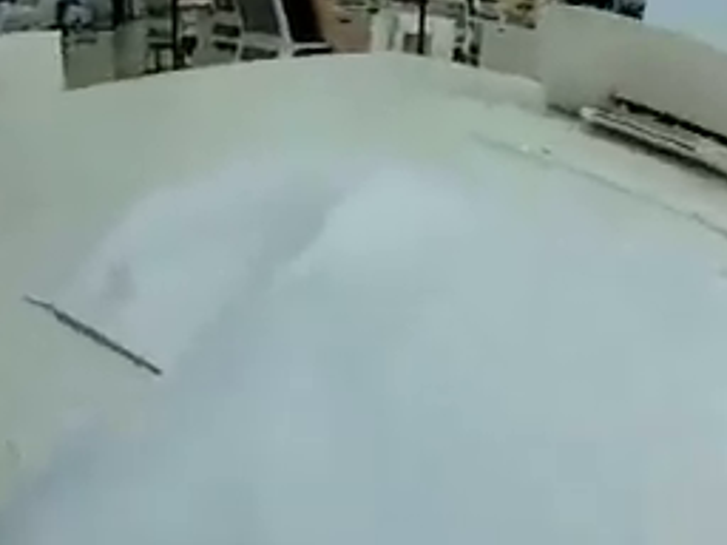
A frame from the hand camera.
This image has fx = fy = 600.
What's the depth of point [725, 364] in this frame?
227 millimeters
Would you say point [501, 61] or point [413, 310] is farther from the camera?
point [501, 61]
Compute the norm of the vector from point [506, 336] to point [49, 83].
2044 millimeters
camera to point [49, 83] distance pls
1792 millimeters
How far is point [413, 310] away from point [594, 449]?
88 millimeters
